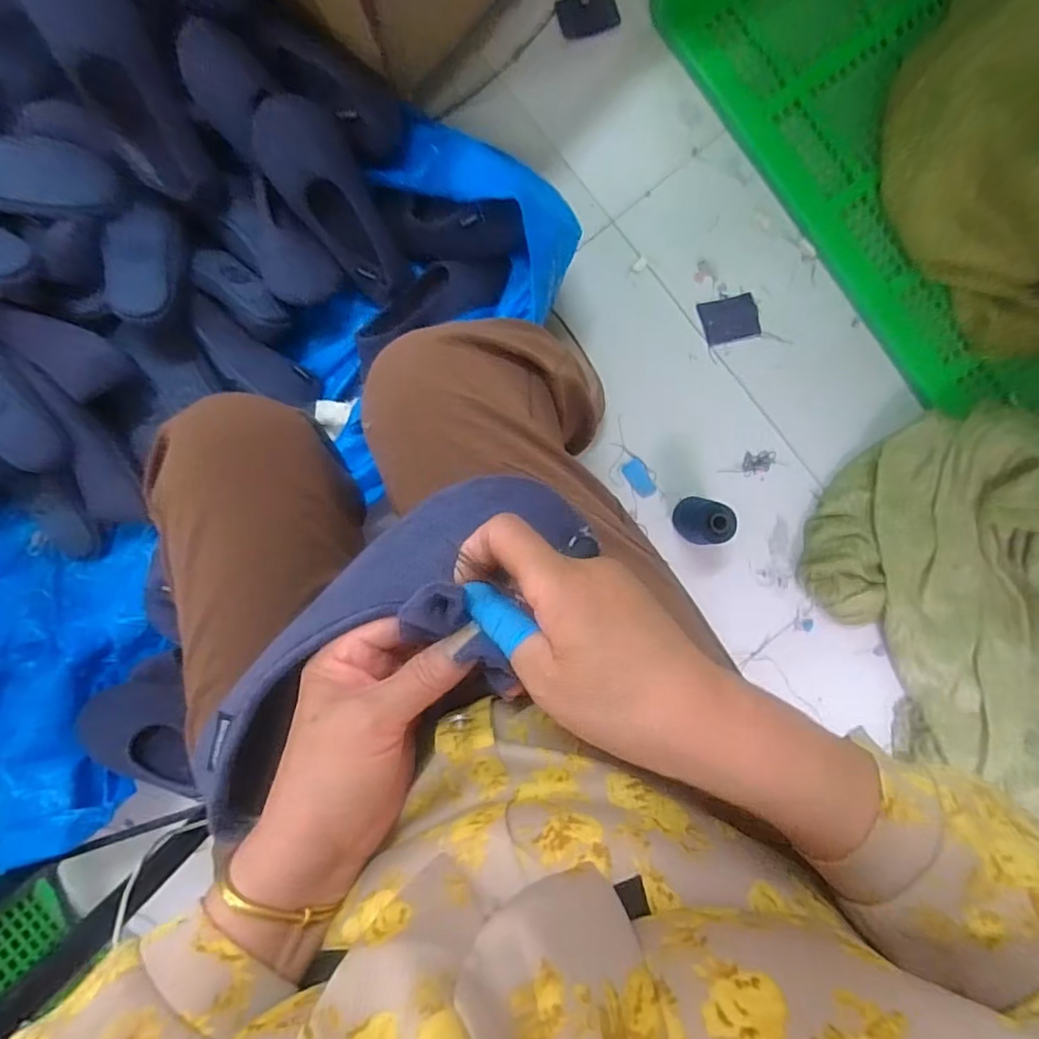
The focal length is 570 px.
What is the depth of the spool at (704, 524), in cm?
75.7
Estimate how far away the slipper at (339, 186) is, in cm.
72.2
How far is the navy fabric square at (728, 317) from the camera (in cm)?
80.3
